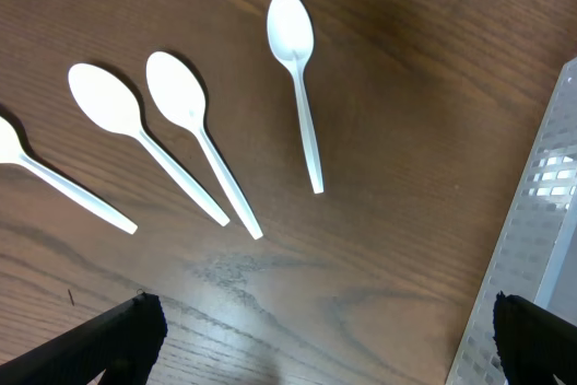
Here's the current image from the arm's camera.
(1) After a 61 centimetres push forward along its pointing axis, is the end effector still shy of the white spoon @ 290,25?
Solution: no
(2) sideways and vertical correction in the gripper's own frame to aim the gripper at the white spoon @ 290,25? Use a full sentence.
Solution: The in-plane displacement from the gripper axis to the white spoon @ 290,25 amounts to 0.029 metres left and 0.064 metres up.
